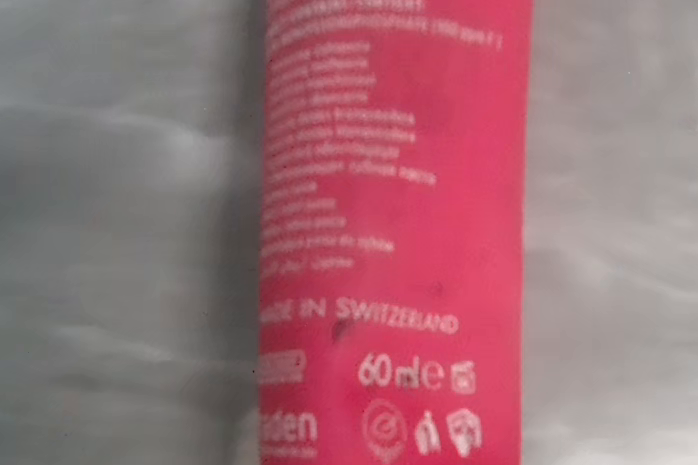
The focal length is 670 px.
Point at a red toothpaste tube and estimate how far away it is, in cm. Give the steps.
Location: (386, 187)
Edges: (260, 320), (519, 321)
Size in pixels = sqrt((519 - 260)**2 + (321 - 320)**2) = 259 px
Actual size ~ 3.4 cm
Distance from the camera = focal length * actual size / size in pixels = 670 * 3.4 / 259 = 8.8 cm
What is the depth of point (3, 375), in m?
0.100
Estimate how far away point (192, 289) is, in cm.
10.3
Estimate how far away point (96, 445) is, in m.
0.101
